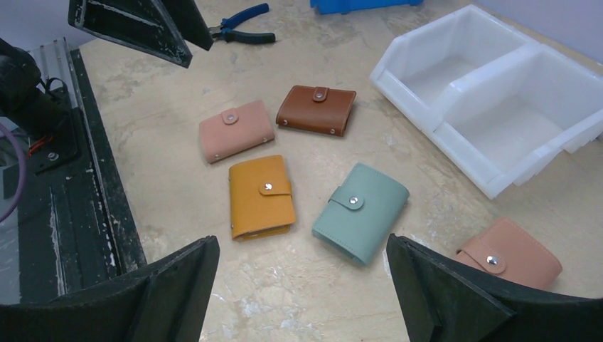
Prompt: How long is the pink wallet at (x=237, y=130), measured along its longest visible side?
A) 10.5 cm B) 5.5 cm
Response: A

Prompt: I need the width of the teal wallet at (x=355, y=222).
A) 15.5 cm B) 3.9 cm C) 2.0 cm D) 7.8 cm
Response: D

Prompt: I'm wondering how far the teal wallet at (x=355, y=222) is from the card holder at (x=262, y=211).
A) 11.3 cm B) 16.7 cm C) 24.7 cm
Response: A

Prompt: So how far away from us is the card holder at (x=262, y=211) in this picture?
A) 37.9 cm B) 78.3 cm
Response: A

